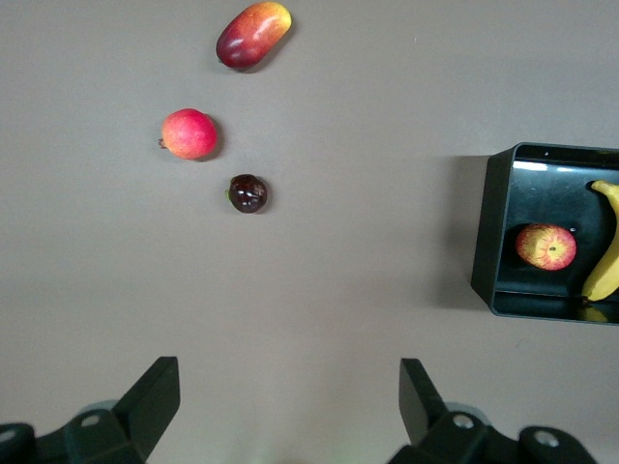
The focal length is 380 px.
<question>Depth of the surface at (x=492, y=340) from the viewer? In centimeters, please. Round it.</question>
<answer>64 cm</answer>
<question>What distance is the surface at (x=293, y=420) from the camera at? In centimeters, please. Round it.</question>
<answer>68 cm</answer>
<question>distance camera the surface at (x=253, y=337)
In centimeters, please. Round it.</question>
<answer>66 cm</answer>
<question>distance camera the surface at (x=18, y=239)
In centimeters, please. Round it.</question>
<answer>65 cm</answer>
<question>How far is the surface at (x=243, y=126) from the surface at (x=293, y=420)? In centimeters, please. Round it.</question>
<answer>52 cm</answer>
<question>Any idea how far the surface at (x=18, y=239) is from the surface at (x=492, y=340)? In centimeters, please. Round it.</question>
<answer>84 cm</answer>
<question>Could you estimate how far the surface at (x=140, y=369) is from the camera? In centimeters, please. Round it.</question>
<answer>67 cm</answer>
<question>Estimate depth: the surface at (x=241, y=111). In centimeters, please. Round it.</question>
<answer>60 cm</answer>
